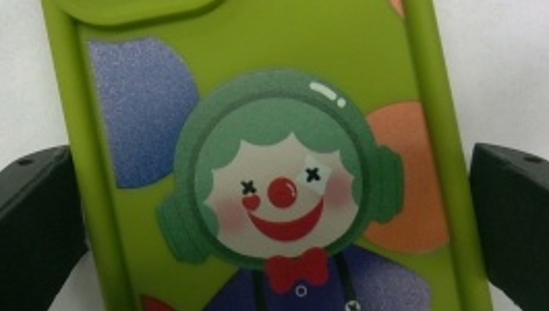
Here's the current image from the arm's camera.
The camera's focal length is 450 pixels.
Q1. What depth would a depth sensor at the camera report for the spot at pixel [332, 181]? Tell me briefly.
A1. About 9.4cm.

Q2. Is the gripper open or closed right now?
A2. Open, jaws wide apart

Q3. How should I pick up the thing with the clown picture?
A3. Grip gently by its side edges

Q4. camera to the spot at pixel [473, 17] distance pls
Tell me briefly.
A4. 10.8cm.

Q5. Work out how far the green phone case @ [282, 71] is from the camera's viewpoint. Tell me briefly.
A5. Close to 9.2cm.

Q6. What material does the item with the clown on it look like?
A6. It looks like a soft, flexible plastic such as silicone or TPU.

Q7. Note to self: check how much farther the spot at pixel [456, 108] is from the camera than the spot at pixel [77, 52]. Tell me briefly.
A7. Looks like 2.1cm.

